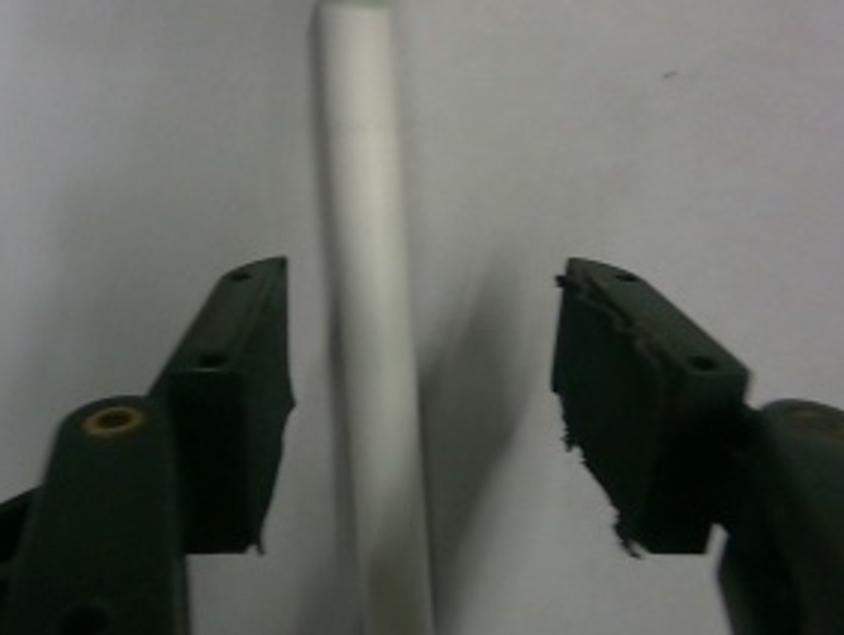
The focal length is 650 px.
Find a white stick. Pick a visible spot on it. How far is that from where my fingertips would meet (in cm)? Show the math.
Where the fingertips would meet: at (424, 325), depth ≈ 11.2 cm
White stick: at (357, 73), depth ≈ 11.4 cm
Ahead = object depth - fingertip depth = 11.4 - 11.2 = 0.2 cm
Right of the fingertips ≈ -1.1 cm
Down from the fingertips ≈ -4.4 cm
Distance = sqrt(ahead^2 + right^2 + down^2) = sqrt(0.2^2 + (-1.1)^2 + (-4.4)^2) = 4.5 cm
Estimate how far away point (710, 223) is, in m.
0.122
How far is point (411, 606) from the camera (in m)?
0.116
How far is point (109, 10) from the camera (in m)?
0.129
